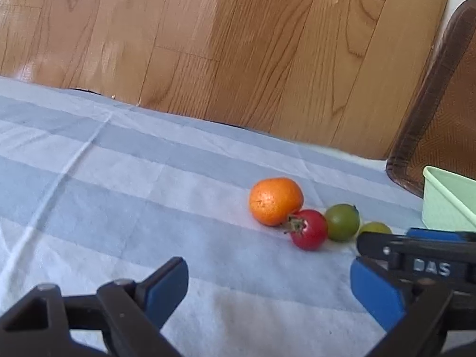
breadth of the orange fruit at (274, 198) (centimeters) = 3.8
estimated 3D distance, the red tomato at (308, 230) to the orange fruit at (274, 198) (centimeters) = 3.2
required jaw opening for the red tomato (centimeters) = 2.7
